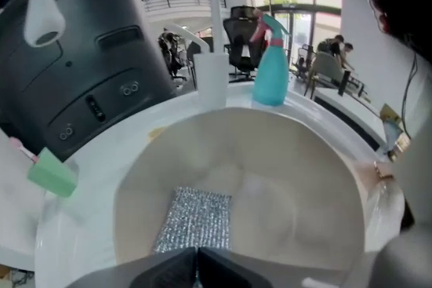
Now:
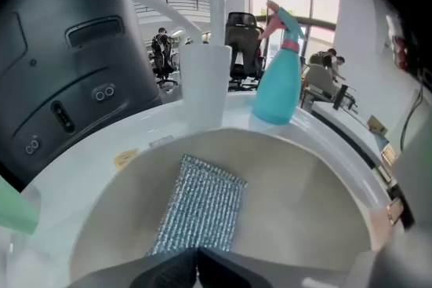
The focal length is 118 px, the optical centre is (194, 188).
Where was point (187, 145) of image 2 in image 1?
[201, 120]
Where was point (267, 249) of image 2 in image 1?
[268, 201]
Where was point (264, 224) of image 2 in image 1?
[264, 181]
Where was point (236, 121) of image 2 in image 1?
[238, 105]
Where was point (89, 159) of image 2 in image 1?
[126, 136]
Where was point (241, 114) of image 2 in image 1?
[243, 100]
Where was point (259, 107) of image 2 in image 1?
[257, 94]
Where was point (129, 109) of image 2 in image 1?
[151, 101]
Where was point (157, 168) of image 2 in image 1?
[182, 134]
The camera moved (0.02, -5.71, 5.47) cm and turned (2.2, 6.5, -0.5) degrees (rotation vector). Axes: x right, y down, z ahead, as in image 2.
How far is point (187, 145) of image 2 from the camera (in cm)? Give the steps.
Same point in image 1: (201, 120)
Lens distortion: too large to triangulate
Estimated depth ~ 12.8 cm
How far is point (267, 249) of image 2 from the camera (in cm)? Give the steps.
Same point in image 1: (268, 201)
Lens distortion: too large to triangulate
Estimated depth ~ 14.5 cm
